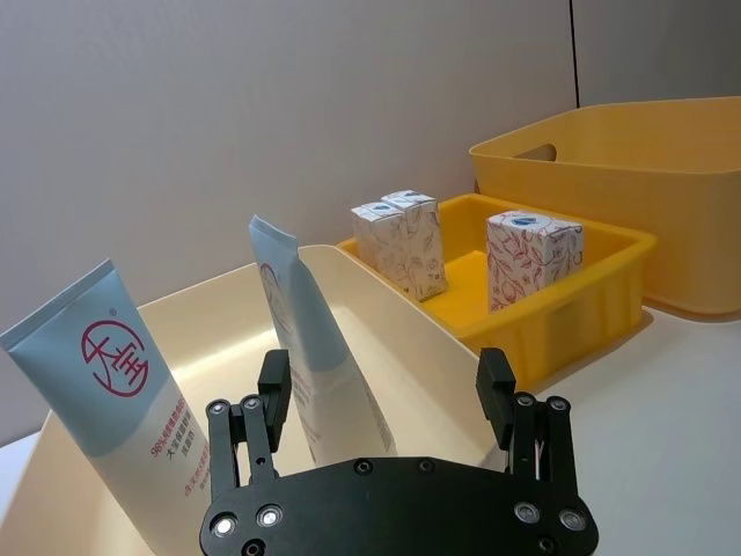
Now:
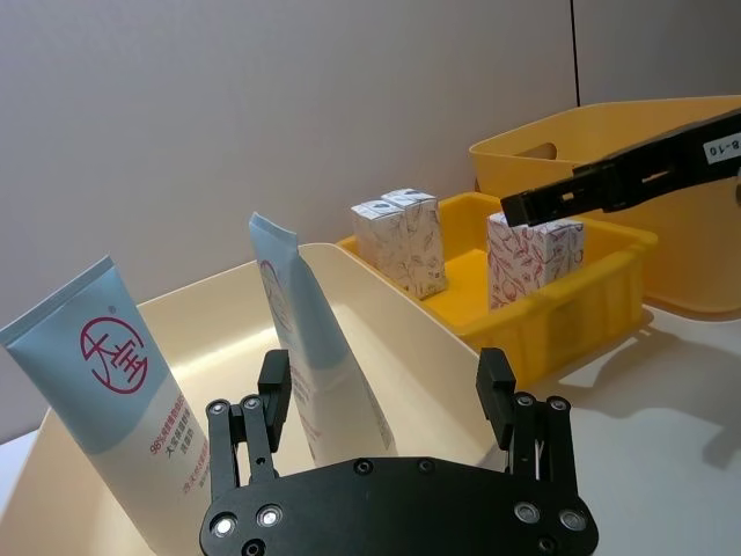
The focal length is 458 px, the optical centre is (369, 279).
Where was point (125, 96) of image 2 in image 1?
[126, 99]
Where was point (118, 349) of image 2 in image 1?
[119, 352]
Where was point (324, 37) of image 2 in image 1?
[324, 40]
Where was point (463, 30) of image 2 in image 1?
[462, 32]
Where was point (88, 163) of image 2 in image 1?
[89, 166]
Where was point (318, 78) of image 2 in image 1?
[318, 80]
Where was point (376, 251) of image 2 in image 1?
[376, 253]
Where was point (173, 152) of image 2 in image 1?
[173, 155]
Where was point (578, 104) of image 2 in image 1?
[577, 106]
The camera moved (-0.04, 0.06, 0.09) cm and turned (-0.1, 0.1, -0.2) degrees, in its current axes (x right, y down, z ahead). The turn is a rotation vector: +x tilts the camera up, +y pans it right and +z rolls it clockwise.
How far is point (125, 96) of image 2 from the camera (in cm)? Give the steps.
Match in image 1: (126, 99)
Lens distortion: small
With the camera's turn undone = (126, 99) rotated by (0.1, -0.1, 0.2) degrees = (125, 97)
Shift in y = 97 - 96 = 1 px, too small to triangulate
Depth: about 38.7 cm
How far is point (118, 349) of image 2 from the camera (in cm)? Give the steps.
Match in image 1: (119, 352)
Lens distortion: small
With the camera's turn undone = (119, 352) rotated by (0.1, -0.1, 0.2) degrees = (118, 350)
Shift in y = 350 - 349 = 1 px, too small to triangulate
Depth: about 21.3 cm
